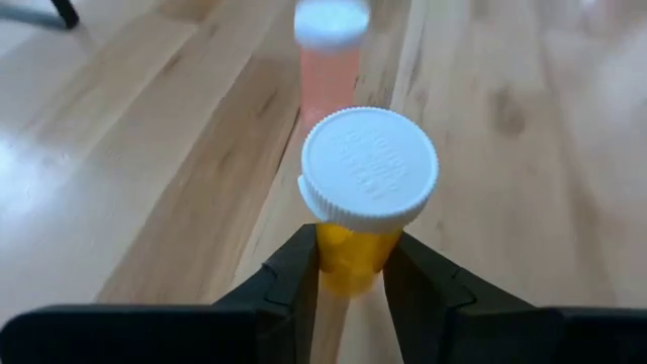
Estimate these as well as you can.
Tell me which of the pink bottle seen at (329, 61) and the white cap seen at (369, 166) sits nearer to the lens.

The white cap

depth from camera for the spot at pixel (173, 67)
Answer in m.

0.191 meters

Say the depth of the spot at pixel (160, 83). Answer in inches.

7.2 inches

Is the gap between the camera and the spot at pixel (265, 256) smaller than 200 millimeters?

Yes

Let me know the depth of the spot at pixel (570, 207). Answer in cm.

15.0 centimeters

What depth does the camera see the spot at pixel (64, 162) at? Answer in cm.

15.0 centimeters

